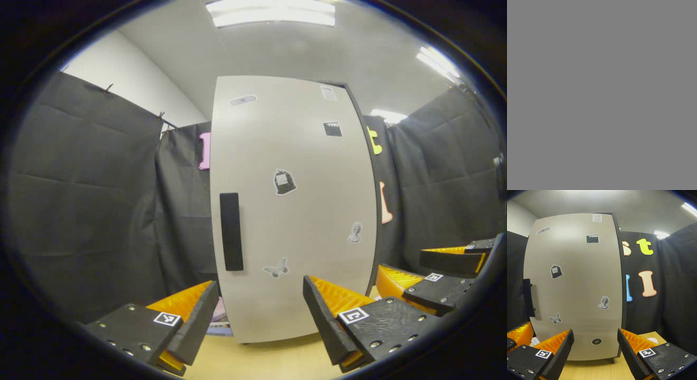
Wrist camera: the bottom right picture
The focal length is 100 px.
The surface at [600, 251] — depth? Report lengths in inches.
11 in

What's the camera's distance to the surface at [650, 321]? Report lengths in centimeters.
79 cm

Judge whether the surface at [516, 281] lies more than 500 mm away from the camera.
yep

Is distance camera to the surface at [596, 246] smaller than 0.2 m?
nope

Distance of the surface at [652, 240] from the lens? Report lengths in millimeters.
989 mm

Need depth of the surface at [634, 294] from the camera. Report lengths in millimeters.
855 mm

